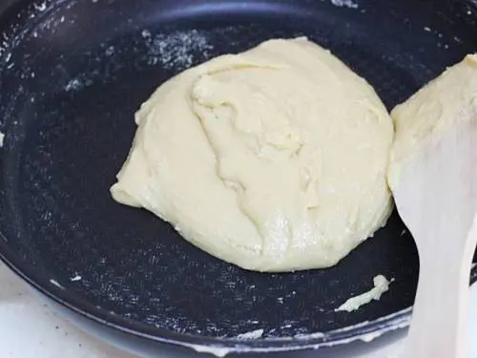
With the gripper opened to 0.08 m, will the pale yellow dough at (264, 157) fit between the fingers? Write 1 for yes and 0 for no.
0
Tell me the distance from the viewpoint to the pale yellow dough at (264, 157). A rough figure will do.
0.61 m
